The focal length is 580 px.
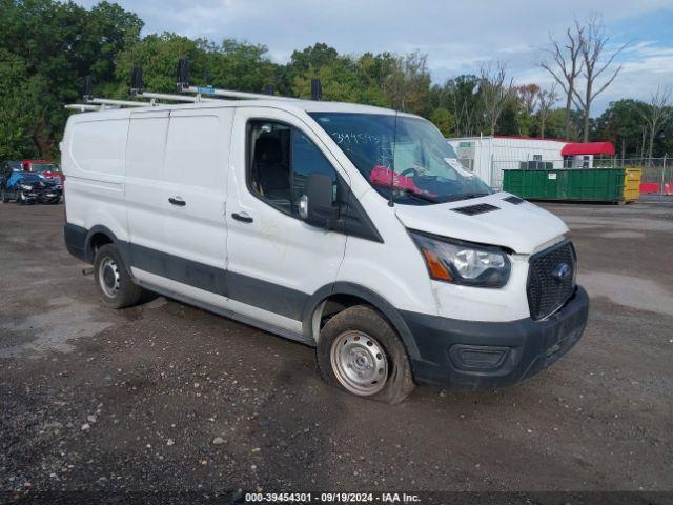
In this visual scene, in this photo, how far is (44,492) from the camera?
3.11 meters

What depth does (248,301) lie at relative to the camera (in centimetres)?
482

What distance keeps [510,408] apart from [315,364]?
1.65m

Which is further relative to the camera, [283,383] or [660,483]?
[283,383]

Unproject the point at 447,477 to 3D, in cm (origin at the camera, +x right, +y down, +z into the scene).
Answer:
(64, 130, 333)

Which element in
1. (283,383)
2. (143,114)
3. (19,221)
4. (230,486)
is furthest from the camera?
(19,221)

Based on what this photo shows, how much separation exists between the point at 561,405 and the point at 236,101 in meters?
3.54

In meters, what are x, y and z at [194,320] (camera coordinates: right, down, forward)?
(-1.54, 0.73, 6.21)

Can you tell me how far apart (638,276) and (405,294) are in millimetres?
6752

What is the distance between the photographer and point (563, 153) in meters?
37.7

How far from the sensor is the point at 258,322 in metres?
4.88

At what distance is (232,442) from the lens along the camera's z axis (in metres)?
3.67

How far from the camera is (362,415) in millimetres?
4035

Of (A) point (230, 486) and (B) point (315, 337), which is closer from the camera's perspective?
(A) point (230, 486)

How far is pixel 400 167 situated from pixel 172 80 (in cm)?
4294

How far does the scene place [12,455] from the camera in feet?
11.4

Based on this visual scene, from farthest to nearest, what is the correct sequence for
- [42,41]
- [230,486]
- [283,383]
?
[42,41], [283,383], [230,486]

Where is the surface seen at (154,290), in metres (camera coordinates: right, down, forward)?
(-1.89, 0.40, 5.98)

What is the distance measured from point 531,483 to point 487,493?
0.30 metres

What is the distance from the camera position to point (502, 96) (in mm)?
64812

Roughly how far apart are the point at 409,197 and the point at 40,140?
54.3 meters

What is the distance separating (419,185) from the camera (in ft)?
14.1

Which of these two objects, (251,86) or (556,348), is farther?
(251,86)
